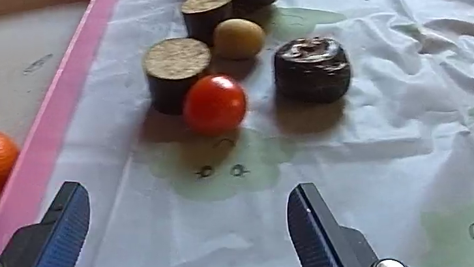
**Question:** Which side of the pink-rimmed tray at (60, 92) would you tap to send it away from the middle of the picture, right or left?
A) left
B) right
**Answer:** B

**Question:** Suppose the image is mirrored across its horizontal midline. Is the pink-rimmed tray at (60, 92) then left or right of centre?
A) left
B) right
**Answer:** A

